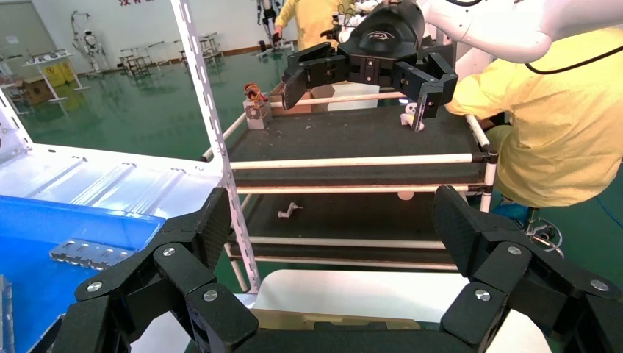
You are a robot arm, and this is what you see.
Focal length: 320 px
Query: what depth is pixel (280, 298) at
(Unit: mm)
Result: Depth: 726 mm.
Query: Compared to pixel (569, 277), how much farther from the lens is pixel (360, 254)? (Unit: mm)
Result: Depth difference is 1264 mm.
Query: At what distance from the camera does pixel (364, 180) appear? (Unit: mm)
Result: Pixel (364, 180) sits about 1143 mm away.
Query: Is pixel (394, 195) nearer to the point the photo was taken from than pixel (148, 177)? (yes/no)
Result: No.
